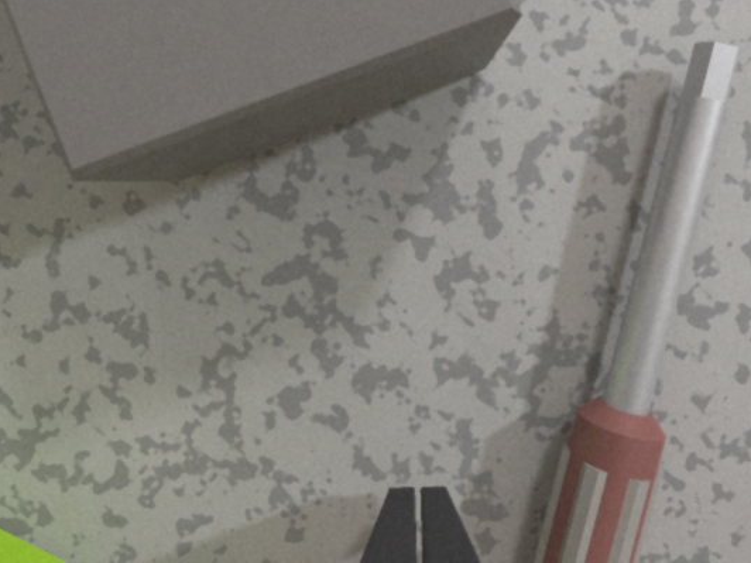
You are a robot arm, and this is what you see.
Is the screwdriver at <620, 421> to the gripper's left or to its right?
That's right.
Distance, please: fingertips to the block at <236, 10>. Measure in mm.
That's about 91 mm.
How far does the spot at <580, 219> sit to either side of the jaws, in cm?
It's 3.1 cm right.
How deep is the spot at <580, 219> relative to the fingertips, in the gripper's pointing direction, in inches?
Something like 0.3 in.
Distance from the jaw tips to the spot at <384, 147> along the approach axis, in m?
About 0.006 m along the axis.
